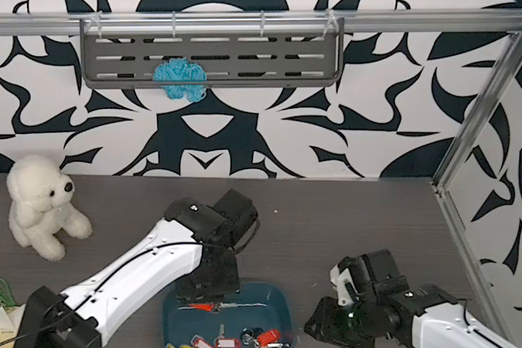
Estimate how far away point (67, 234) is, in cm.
109.4
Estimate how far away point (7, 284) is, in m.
1.034
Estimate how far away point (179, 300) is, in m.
0.782
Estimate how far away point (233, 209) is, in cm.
71.5
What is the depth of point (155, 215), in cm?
63.9
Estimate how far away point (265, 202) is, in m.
1.271
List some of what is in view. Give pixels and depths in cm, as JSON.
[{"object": "white teddy bear", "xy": [42, 210], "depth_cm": 97.9}]
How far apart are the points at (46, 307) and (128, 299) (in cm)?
8.5
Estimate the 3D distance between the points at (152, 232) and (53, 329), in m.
0.162
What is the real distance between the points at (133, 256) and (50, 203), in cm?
46.0
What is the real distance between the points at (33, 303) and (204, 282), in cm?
28.9
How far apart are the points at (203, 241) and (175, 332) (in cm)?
39.4
